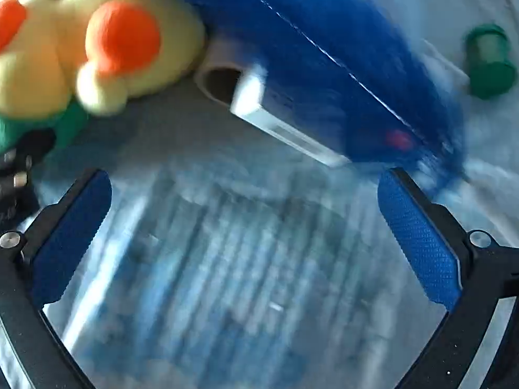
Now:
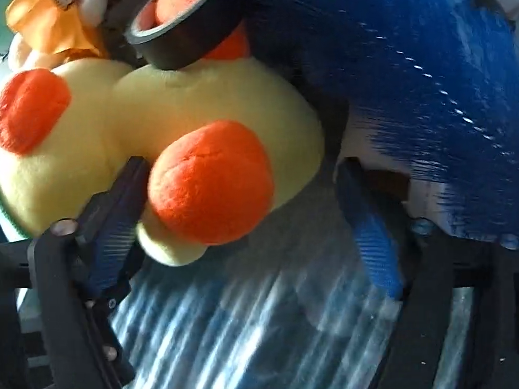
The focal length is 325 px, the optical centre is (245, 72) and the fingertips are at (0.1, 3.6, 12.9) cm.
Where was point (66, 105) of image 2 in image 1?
[26, 19]
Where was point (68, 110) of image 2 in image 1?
[26, 22]
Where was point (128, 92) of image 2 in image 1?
[66, 3]
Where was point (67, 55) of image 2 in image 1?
out of view
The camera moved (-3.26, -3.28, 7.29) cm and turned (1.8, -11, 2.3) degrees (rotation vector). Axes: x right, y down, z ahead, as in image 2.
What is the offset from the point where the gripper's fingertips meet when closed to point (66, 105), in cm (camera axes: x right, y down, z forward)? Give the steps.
Same point in image 1: (26, 19)
Lens distortion: too large to triangulate
Depth ≈ 11.4 cm
Right of the camera ≈ -7.0 cm
Down from the camera ≈ 1.3 cm
From the fingertips = (right, down, depth) - fingertips = (-7.0, 1.3, 11.4) - (0.1, 3.6, 12.9) = (-7.1, -2.3, -1.5) cm
Between the fingers? no
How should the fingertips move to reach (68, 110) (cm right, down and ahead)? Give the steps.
Same point in image 1: (26, 22)
Lens distortion: too large to triangulate
Depth ≈ 11.3 cm
Right of the camera ≈ -6.9 cm
Down from the camera ≈ 1.5 cm
From the fingertips = (right, down, depth) - fingertips = (-6.9, 1.5, 11.3) - (0.1, 3.6, 12.9) = (-7.0, -2.1, -1.6) cm
Between the fingers? no
